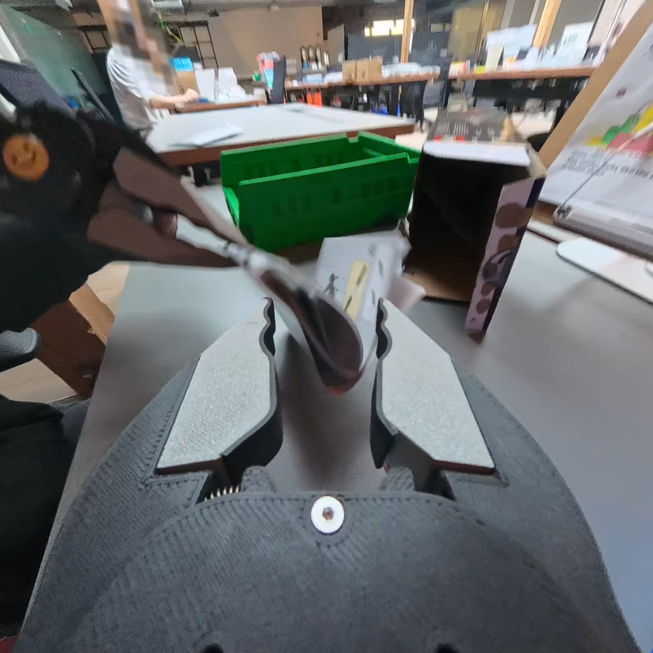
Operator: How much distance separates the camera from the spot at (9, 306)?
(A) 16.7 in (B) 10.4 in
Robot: B
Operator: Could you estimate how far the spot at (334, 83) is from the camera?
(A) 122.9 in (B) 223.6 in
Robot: A
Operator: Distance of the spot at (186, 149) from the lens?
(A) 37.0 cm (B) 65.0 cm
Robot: B
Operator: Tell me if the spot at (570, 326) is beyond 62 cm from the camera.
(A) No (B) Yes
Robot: A
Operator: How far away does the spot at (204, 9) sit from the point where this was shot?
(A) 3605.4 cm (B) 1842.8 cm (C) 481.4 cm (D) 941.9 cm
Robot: C
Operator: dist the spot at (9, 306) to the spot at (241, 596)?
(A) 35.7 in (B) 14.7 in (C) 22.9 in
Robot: B
